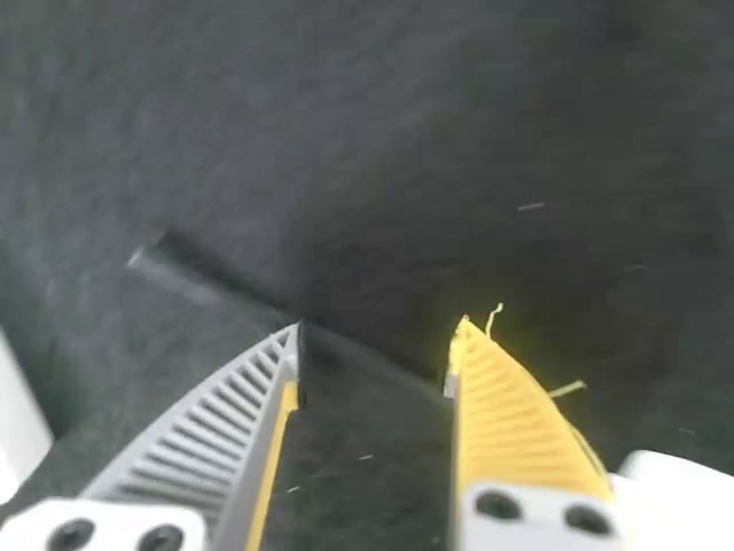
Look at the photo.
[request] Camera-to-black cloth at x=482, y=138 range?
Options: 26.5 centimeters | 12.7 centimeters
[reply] 12.7 centimeters
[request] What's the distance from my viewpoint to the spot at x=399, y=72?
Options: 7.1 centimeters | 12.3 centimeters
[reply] 12.3 centimeters
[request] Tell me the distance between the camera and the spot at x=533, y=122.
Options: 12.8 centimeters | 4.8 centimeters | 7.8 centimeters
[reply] 12.8 centimeters
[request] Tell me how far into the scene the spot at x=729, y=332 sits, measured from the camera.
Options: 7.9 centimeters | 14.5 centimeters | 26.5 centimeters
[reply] 14.5 centimeters
